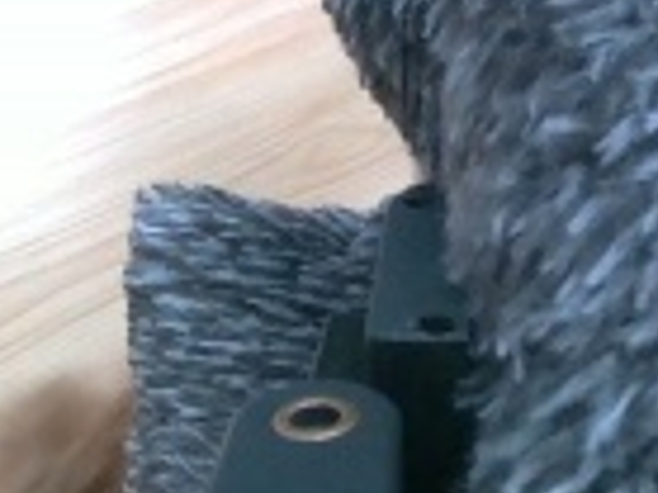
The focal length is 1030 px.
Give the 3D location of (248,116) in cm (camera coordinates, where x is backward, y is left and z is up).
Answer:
(-33.4, 2.3, 4.1)

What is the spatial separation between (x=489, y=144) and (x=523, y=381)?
0.02 metres

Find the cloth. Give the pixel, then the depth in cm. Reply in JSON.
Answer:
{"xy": [636, 187], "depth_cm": 7.7}

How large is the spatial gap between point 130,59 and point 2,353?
0.11m

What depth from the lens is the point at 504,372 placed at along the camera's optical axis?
80mm

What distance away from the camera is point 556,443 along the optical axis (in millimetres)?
75

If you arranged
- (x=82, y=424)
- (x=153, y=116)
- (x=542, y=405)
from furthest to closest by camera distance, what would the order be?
(x=153, y=116)
(x=82, y=424)
(x=542, y=405)

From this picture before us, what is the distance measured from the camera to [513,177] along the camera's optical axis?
0.08 metres

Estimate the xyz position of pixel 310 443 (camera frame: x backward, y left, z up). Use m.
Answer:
(-0.075, 0.001, -0.014)

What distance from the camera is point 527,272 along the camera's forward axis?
0.08m

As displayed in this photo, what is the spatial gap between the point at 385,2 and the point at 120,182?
22.3cm

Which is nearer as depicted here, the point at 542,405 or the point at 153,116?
the point at 542,405

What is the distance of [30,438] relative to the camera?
0.26 metres

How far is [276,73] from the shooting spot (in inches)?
13.69

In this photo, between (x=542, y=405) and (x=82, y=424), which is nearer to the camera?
(x=542, y=405)

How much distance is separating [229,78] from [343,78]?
0.121 feet

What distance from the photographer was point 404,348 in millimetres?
84

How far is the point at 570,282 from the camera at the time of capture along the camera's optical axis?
78mm
